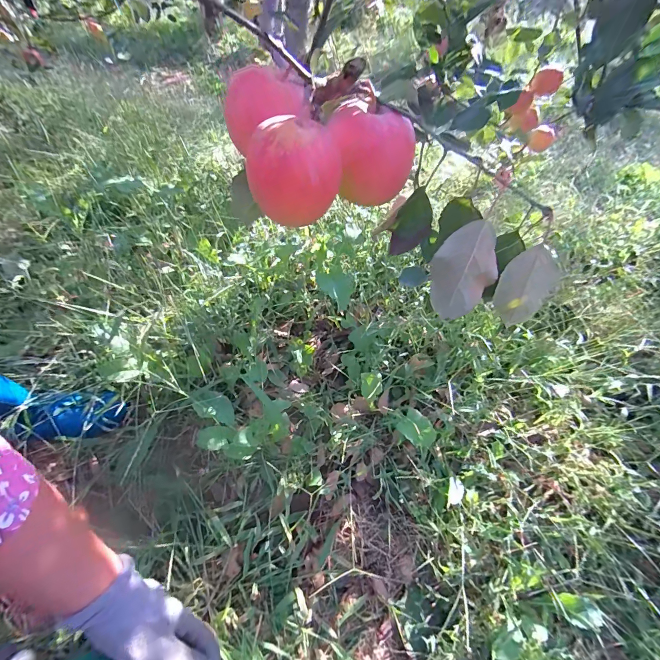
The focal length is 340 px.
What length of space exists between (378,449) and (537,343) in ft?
1.474

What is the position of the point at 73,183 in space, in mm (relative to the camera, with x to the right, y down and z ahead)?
(-1020, -581, 1349)

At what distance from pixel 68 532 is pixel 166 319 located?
18.16 inches

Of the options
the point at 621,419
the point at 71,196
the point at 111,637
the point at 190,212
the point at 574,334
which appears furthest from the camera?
the point at 71,196

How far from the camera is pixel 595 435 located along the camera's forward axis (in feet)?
2.193

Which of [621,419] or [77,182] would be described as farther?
[77,182]

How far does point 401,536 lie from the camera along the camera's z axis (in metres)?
0.596

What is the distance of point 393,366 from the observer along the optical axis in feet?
2.343

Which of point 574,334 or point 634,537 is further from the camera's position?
point 574,334

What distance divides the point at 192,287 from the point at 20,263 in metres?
0.460

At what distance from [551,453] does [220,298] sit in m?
0.745

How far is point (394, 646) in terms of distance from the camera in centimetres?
51.6

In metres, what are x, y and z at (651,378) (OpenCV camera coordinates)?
(0.625, 0.095, 0.661)

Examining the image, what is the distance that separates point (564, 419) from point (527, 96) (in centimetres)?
78.2

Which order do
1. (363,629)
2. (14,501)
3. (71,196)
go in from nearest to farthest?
1. (14,501)
2. (363,629)
3. (71,196)

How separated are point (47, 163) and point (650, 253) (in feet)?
7.467

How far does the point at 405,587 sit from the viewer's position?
0.551 metres

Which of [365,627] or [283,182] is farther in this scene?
[365,627]

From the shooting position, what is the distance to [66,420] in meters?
0.669

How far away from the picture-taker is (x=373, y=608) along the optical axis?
1.767 ft

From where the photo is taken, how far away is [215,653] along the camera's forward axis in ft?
1.188

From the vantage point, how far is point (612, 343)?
0.747 m

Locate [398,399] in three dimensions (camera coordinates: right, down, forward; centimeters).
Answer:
(14.5, 14.8, 72.2)
